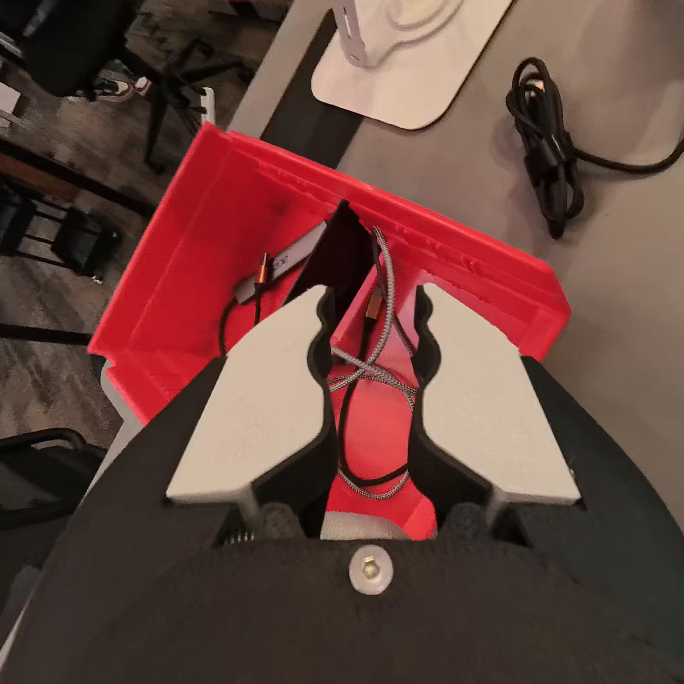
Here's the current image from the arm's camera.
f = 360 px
deeper object, the surface at x=286, y=286 vs the surface at x=100, y=34 = The surface at x=100, y=34
z offset the surface at x=2, y=562 from the surface at x=317, y=245 = 32.5 inches
the surface at x=317, y=245 to the surface at x=34, y=74 straight line = 66.5 inches
the surface at x=36, y=2 depth (from camera) = 52.6 inches
distance from the surface at x=36, y=2 to the surface at x=286, y=286 = 73.2 inches
direct distance the surface at x=2, y=562–the surface at x=111, y=603 = 55.4 inches
